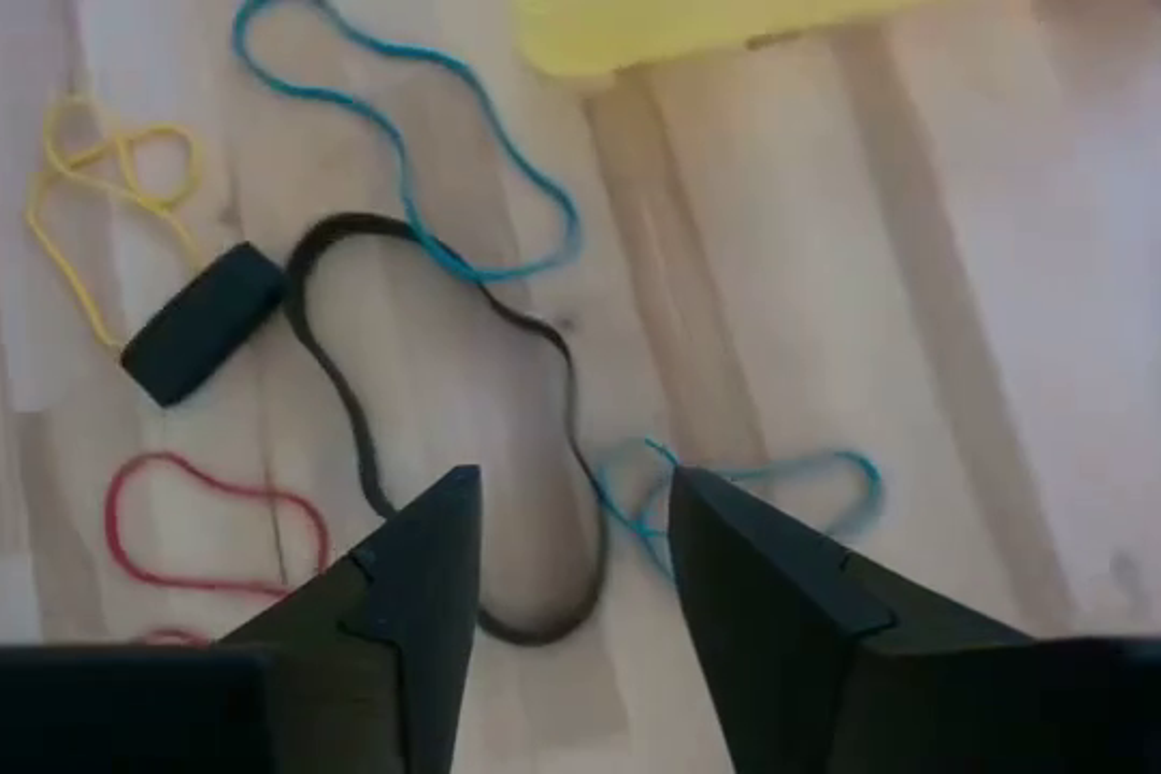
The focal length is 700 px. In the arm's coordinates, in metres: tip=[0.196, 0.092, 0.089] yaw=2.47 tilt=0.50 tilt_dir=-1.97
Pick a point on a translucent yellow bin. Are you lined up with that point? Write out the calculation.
Translucent yellow bin: pixel (583, 35)
Where the gripper would land: (607, 484)
Error right in the image ≈ -0.007 m
Error up in the image ≈ 0.145 m
Image right, in the arm's axes = (cos(yaw), sin(yaw)) = (cos(2.47), sin(2.47)) = (-0.783, 0.622)
Image up, in the arm's axes = (-sin(yaw), cos(yaw)) = (-0.622, -0.783)
Move = error right * image right + error up * image up = -0.007 * (-0.783, 0.622) + 0.145 * (-0.622, -0.783) = (-0.085, -0.118) m
Target = tip + move = (0.196, 0.092) + (-0.085, -0.118) = (0.111, -0.026) m
Distance to move = sqrt((-0.085)^2 + (-0.118)^2) = 0.145 m
Lined up (within 0.02 m)? 0.145 >= 0.02, so no
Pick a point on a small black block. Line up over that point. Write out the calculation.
Small black block: pixel (207, 321)
Where the gripper would land: (607, 484)
Error right in the image ≈ -0.121 m
Error up in the image ≈ 0.048 m
Image right, in the arm's axes = (cos(yaw), sin(yaw)) = (cos(2.47), sin(2.47)) = (-0.783, 0.622)
Image up, in the arm's axes = (-sin(yaw), cos(yaw)) = (-0.622, -0.783)
Move = error right * image right + error up * image up = -0.121 * (-0.783, 0.622) + 0.048 * (-0.622, -0.783) = (0.065, -0.113) m
Target = tip + move = (0.196, 0.092) + (0.065, -0.113) = (0.261, -0.021) m
Distance to move = sqrt(0.065^2 + (-0.113)^2) = 0.130 m
Lined up already (within 0.02 m)? 0.130 >= 0.02, so no
